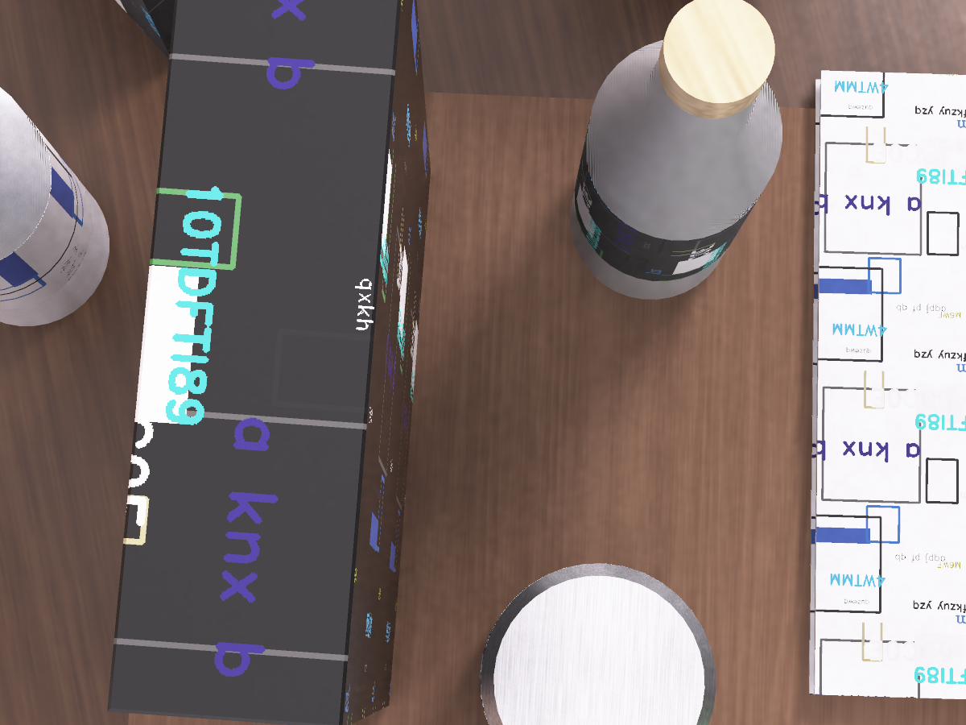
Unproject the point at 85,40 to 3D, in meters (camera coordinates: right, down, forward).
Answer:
(-0.149, -0.121, 0.833)

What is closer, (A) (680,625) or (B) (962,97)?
(A) (680,625)

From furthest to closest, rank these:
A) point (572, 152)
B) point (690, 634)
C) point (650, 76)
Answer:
point (572, 152)
point (690, 634)
point (650, 76)

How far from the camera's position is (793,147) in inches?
32.57

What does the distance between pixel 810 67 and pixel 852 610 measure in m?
0.204

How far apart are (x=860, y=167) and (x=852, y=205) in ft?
0.047

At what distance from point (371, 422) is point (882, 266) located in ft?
1.062

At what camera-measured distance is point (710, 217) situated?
679mm

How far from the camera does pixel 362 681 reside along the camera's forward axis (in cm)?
58.9

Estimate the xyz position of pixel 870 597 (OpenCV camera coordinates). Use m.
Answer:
(0.139, 0.084, 0.791)

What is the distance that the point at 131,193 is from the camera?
82.5cm

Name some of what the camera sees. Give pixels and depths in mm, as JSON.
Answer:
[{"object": "bottle", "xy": [678, 151], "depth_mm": 647}]

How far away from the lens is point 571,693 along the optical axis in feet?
2.266

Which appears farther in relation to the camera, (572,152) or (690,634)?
(572,152)

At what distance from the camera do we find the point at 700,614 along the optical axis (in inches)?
31.64

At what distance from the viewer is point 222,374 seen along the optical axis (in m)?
0.519

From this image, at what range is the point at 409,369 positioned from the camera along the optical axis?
2.483 ft

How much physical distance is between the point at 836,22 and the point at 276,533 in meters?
0.405
